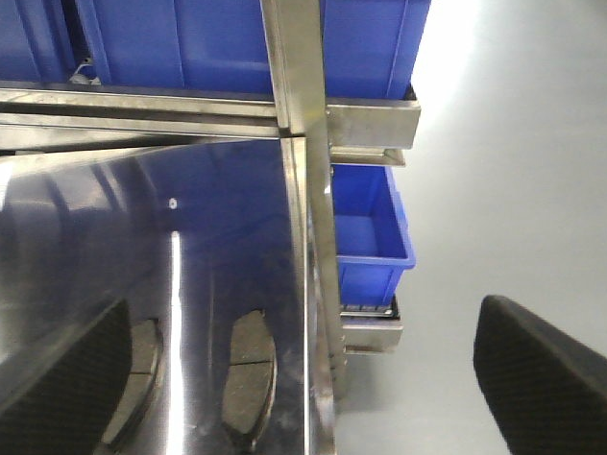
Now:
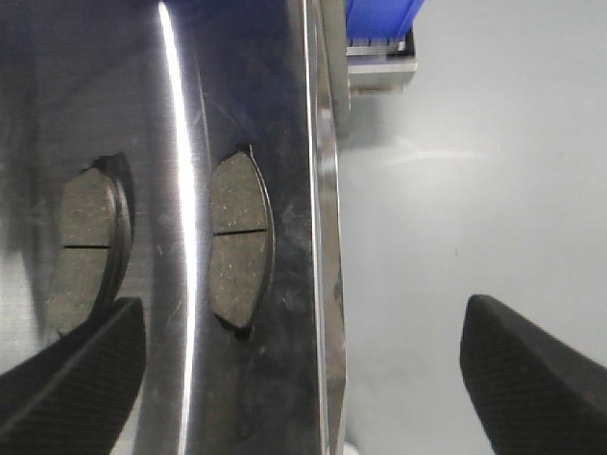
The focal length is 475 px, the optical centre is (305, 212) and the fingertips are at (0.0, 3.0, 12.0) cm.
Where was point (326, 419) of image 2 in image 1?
out of view
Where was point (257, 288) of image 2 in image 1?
[260, 404]
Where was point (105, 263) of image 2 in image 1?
[144, 385]
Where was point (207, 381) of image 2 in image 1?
out of view
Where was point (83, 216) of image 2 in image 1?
[134, 351]
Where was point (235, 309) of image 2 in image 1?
[242, 418]
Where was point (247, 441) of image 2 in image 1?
out of view
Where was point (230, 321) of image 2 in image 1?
[236, 427]
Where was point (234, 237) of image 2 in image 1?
[245, 367]
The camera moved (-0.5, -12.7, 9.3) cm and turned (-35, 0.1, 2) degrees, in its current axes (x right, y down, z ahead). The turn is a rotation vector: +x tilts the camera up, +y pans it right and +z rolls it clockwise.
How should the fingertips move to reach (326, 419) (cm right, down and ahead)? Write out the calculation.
In image 1: out of view, so can't triangulate
Estimated depth ≈ 26.4 cm
Right of the camera = (x - centre x) × depth / focal length = (326 - 305) × 26.4 / 475 = 1.2 cm
Down from the camera = (y - centre y) × depth / focal length = (419 - 212) × 26.4 / 475 = 11.5 cm
From the fingertips = (right, down, depth) - fingertips = (1.2, 11.5, 26.4) - (0.0, 3.0, 12.0) = (1.2, 8.5, 14.4) cm
Between the fingers? no
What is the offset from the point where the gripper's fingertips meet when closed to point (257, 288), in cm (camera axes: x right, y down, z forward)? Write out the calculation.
In image 1: (260, 404)
Lens distortion: small
With the camera's turn undone = (260, 404) rotated by (35, -0.1, -2) degrees = (263, 104)
Shift in y = 104 - 288 = -184 px
Pixels from centre = 104 - 212 = -108 px
Depth = (focal length × move down - pixels from centre × move ahead) / shift = (475 × (-12.7) - (-108) × 9.3) / (-184) = (-6032.5 - (-1004.4)) / (-184) = -5028.1 / (-184) = 27.3 cm
Right of the camera = (x - centre x) × depth / focal length = (257 - 305) × 27.3 / 475 = -2.8 cm
Down from the camera = (y - centre y) × depth / focal length = (288 - 212) × 27.3 / 475 = 4.4 cm
From the fingertips = (right, down, depth) - fingertips = (-2.8, 4.4, 27.3) - (0.0, 3.0, 12.0) = (-2.8, 1.4, 15.3) cm
Between the fingers? no
